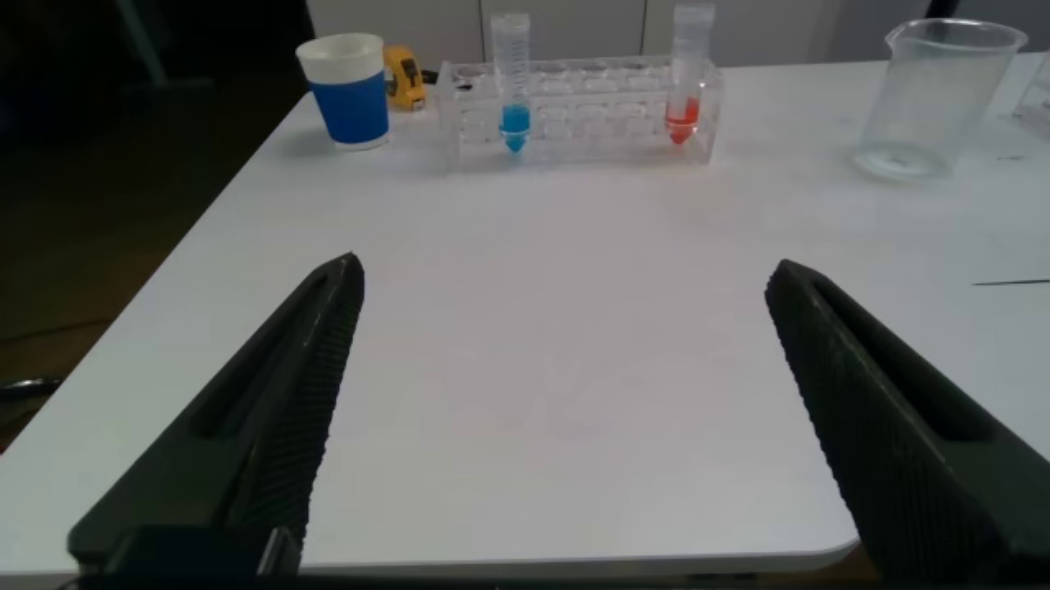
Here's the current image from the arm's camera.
As far as I can tell, the blue paper cup @ (340, 58) is 46 centimeters from the camera.
The true length of the blue paper cup @ (340, 58), not its pixel size, is 11 centimeters.
To grasp the blue paper cup @ (340, 58), the gripper must open about 6 centimeters.
